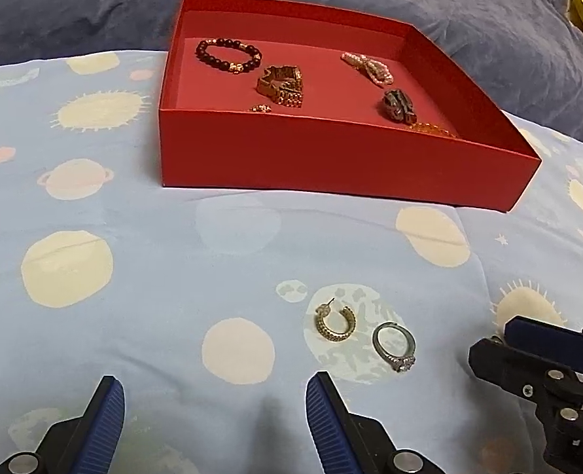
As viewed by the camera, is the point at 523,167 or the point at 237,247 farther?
the point at 523,167

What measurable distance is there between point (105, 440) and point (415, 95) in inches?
14.71

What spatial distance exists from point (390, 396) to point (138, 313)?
0.367 ft

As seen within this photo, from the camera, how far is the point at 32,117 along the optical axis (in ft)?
0.781

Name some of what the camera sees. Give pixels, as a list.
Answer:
- silver ring (395, 346)

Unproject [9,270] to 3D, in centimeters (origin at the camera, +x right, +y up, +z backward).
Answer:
(-13.1, -1.3, -15.6)

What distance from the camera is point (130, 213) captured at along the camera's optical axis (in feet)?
0.635

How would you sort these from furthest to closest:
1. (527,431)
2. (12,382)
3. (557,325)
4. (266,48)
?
(266,48)
(557,325)
(527,431)
(12,382)

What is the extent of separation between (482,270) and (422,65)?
0.244m

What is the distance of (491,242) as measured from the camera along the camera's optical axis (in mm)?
242

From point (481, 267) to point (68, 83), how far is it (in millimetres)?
326

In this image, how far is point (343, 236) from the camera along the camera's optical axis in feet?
0.698

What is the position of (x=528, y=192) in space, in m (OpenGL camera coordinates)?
(0.198, 0.042, -0.295)

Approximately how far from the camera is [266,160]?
0.209 m

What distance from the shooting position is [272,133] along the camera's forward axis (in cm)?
19.7

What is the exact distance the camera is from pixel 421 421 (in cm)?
15.2

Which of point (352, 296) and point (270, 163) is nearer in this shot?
point (352, 296)

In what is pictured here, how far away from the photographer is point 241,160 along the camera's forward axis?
0.208 meters
